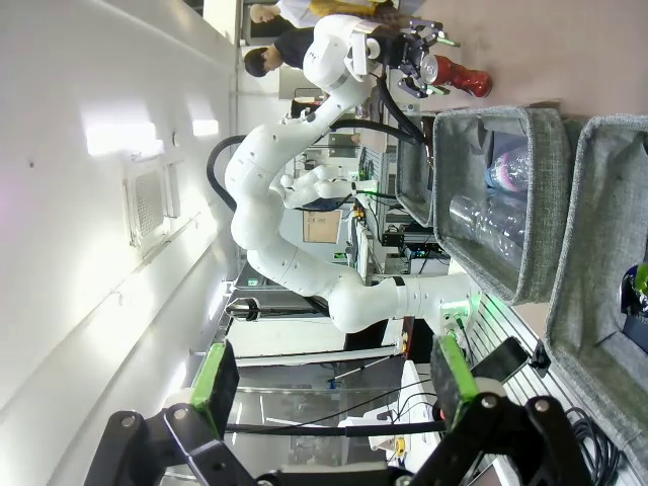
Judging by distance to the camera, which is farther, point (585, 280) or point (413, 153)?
point (413, 153)

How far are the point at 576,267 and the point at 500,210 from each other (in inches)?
8.51

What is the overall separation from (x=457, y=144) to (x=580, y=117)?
269mm

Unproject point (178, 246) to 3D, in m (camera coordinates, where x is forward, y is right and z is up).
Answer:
(3.568, -1.501, 0.045)

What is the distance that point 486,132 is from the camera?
56.3 centimetres

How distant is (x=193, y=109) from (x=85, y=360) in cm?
319.8

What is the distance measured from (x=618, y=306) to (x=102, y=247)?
8.721ft

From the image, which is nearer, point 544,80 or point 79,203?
point 544,80

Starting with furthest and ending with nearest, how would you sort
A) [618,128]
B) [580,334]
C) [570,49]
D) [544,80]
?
1. [544,80]
2. [570,49]
3. [580,334]
4. [618,128]

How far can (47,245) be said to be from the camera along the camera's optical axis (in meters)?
1.628

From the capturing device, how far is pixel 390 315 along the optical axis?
1005 millimetres

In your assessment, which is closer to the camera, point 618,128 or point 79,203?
point 618,128

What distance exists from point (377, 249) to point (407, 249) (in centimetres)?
21.8

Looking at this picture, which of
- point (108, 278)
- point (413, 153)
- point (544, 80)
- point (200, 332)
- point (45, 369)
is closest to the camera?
point (544, 80)

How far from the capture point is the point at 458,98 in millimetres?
706

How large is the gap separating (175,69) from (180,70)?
0.132 meters

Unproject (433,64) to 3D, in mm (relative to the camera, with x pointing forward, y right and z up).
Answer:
(527, 180, 306)

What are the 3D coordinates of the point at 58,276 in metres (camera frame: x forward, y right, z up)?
(1.716, -1.539, -0.150)

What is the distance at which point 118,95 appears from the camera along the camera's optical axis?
92.32 inches

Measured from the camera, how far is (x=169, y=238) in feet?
11.126

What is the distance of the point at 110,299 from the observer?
2.250 m

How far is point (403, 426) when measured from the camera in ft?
2.177

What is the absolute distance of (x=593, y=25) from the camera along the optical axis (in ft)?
0.882
